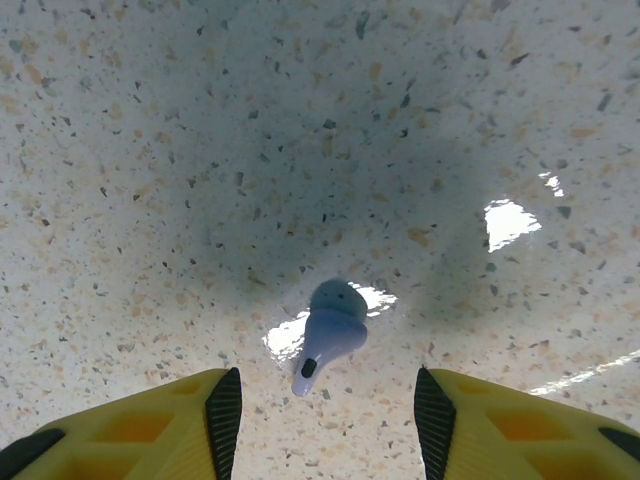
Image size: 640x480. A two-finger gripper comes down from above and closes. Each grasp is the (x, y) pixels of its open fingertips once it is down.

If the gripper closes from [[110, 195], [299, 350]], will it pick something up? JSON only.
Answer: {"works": false, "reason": "finger_hits_object"}

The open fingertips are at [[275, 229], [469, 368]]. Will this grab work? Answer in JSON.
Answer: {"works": false, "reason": "slips"}

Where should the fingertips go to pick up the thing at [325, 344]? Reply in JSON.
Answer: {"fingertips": [[222, 328], [434, 387]]}

